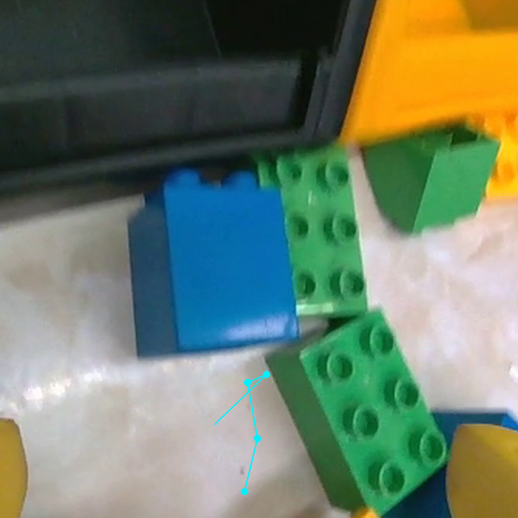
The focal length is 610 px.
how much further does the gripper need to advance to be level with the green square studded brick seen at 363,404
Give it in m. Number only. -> 0.055
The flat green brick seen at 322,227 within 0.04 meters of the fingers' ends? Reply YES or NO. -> NO
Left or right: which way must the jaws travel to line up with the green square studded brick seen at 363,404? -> right
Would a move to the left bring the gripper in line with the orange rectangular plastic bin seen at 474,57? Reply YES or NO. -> NO
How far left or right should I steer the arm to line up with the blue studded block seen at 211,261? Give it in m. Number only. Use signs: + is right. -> -0.006
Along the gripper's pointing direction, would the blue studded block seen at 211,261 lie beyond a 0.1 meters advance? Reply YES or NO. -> NO
